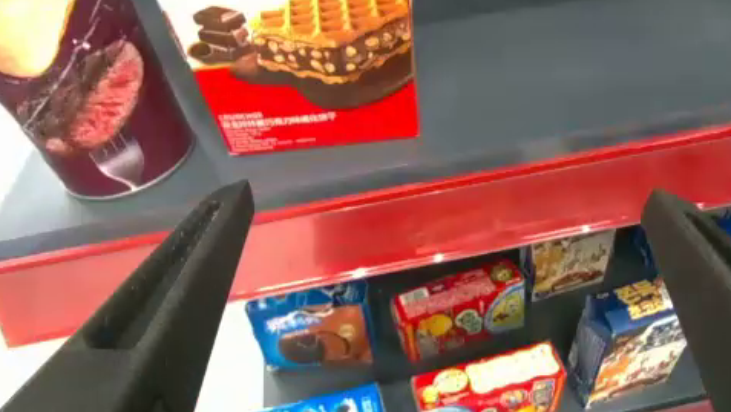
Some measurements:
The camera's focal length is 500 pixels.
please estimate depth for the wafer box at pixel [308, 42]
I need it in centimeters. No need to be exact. Approx. 21 centimeters.
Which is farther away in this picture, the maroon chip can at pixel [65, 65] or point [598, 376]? Point [598, 376].
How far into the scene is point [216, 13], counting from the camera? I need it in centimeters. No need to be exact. Approx. 20 centimeters.
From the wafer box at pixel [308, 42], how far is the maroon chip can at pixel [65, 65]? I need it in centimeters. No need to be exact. Approx. 9 centimeters.
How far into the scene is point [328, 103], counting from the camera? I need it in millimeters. Approx. 234 millimeters.
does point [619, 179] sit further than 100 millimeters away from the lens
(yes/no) Yes.
